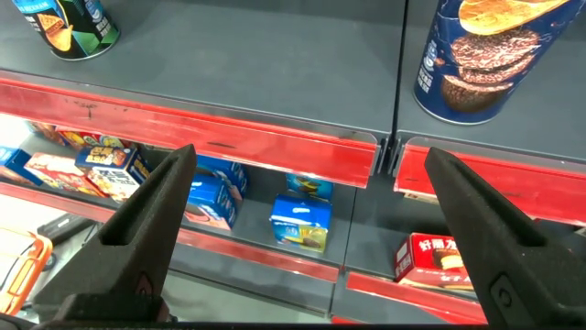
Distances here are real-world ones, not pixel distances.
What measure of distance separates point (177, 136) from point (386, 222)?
0.497 m

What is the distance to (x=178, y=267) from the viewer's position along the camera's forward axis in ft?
3.417

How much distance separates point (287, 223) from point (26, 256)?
3.451 ft

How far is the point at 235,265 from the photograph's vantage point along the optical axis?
1020 millimetres

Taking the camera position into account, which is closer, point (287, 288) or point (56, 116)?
point (56, 116)

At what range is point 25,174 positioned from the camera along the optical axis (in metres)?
0.681

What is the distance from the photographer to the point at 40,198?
2.358ft

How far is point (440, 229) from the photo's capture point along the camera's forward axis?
612mm

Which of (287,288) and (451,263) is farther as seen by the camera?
(287,288)

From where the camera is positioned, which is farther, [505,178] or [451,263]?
[451,263]

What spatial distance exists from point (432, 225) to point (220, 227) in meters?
0.449

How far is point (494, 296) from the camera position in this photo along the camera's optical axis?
8.2cm

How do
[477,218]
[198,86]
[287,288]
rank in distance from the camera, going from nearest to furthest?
1. [477,218]
2. [198,86]
3. [287,288]

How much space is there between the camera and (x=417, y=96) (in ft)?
0.781

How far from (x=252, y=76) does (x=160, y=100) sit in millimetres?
84

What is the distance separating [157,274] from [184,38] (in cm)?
28.5

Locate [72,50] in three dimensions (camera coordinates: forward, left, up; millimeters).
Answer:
(288, 212, 111)

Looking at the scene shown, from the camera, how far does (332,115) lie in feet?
0.793

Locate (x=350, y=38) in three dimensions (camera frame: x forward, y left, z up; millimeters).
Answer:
(291, -58, 125)

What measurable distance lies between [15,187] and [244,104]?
78.9 centimetres

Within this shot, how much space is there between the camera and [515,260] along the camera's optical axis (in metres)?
0.073

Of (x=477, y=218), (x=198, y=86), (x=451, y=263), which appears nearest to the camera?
(x=477, y=218)

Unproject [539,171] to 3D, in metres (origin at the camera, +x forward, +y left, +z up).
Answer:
(0.206, -0.173, -0.005)
